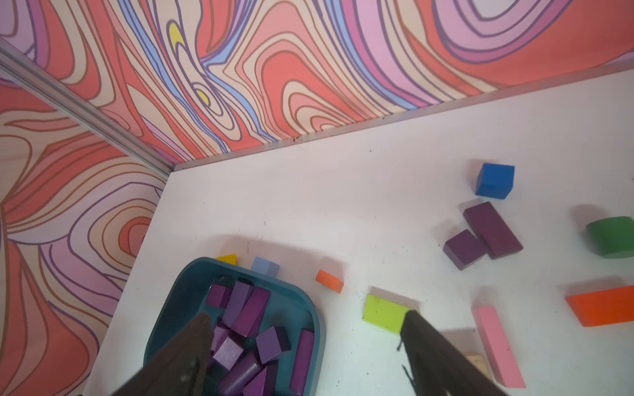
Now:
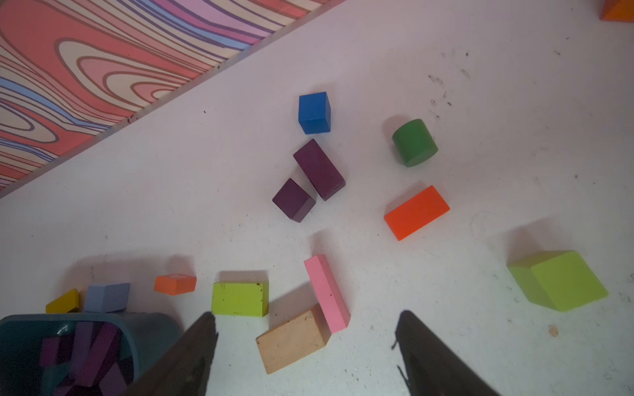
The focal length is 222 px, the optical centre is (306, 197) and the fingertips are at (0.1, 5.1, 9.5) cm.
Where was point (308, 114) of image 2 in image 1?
[492, 180]
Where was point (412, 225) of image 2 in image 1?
[604, 316]
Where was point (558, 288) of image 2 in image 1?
out of view
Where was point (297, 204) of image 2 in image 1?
[473, 254]
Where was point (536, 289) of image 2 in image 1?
out of view
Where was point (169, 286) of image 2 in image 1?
[331, 282]
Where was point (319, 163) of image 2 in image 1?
[495, 225]
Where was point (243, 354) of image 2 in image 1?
[383, 368]
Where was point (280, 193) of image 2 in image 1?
[454, 239]
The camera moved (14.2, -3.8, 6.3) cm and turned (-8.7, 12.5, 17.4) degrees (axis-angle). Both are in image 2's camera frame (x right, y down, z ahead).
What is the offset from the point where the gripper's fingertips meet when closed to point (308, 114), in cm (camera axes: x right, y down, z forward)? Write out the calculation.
In image 1: (492, 180)
Lens distortion: small
Without the rotation = (492, 180) rotated by (8.7, -12.5, -17.4) degrees = (411, 107)
Disparity in x = 411 - 308 = 103 px
Pixels from centre = 411 - 306 = 105 px
Depth = (focal length * move right - pixels from centre * move ahead) / disparity = (222 * 14.2 - 105 * 6.3) / 103 = (3152.4 - 661.5) / 103 = 2490.9 / 103 = 24.2 cm
Right of the camera: about 0.3 cm
Down from the camera: about -8.4 cm
Offset = (right, down, depth) - fingertips = (0.3, -8.4, 24.2) - (0.1, 5.1, 9.5) = (0.2, -13.5, 14.7) cm
Would closing now pinch that exact spot? no
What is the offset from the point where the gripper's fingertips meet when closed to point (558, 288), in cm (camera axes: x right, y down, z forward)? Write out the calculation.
In image 1: out of view, so can't triangulate
Depth: about 15.1 cm
Right of the camera: about 17.2 cm
Down from the camera: about 5.8 cm
Offset = (right, down, depth) - fingertips = (17.2, 5.8, 15.1) - (0.1, 5.1, 9.5) = (17.1, 0.7, 5.6) cm
Would closing now pinch that exact spot? no
